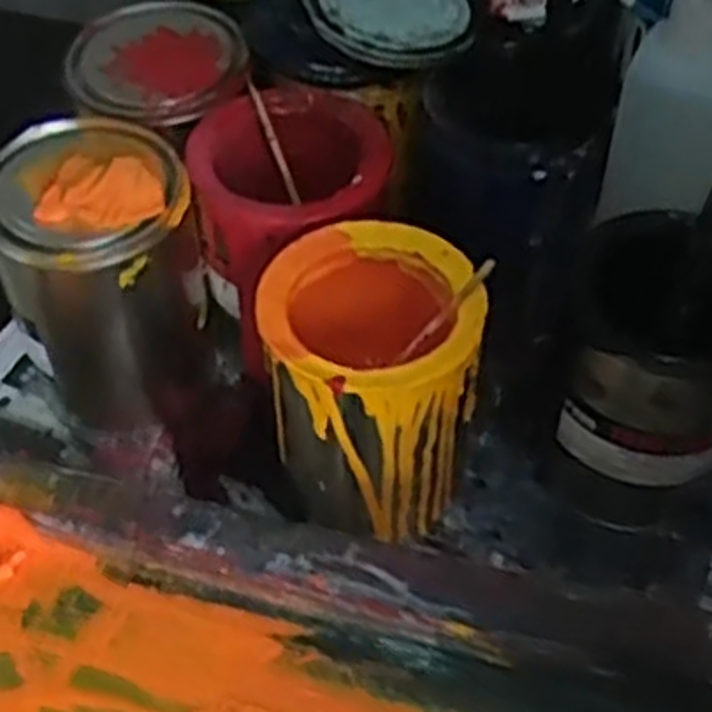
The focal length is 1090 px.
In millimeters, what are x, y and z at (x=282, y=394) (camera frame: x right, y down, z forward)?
(-36, 19, 530)

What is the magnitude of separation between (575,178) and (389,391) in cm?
17.7

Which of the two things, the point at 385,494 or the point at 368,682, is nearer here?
the point at 368,682

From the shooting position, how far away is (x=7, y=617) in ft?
1.751

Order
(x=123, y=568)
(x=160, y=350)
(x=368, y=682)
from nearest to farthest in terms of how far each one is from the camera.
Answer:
1. (x=368, y=682)
2. (x=123, y=568)
3. (x=160, y=350)

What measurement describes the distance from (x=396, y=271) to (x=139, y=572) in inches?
8.07

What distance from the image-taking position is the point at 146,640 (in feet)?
1.626

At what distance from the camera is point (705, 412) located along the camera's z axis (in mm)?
515

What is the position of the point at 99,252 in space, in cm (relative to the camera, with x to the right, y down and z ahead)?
(-12.8, -5.1, 55.5)

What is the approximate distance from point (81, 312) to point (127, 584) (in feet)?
0.475

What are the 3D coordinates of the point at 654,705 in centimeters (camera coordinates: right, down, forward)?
(11.2, 13.1, 39.7)

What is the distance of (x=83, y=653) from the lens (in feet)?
1.648

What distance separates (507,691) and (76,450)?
1.058ft

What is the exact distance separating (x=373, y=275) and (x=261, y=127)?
108 mm

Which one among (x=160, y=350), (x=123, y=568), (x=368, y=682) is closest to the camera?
(x=368, y=682)

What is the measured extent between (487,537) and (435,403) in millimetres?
116

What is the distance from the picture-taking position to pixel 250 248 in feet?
1.891

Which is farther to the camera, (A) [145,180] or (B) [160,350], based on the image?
(B) [160,350]

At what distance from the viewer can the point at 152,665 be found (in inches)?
19.13

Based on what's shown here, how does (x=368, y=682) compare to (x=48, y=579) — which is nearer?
(x=368, y=682)

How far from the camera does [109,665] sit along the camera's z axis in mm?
493

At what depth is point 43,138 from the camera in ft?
1.962

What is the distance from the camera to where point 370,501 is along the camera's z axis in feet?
1.818
